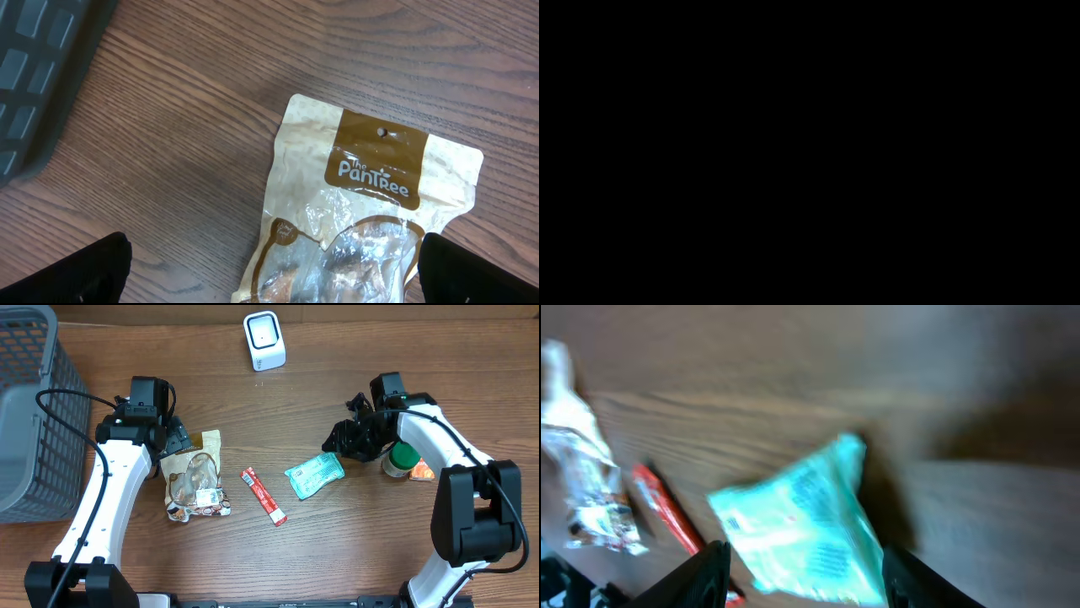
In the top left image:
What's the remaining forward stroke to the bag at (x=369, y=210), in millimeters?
about 87 mm

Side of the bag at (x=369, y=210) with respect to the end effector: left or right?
right

